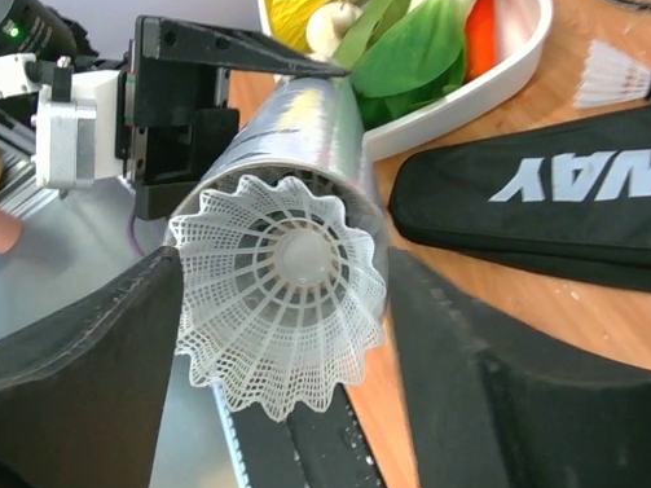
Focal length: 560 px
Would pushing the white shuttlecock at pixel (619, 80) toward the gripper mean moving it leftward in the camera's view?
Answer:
yes
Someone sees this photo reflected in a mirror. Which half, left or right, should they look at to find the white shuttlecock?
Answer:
left
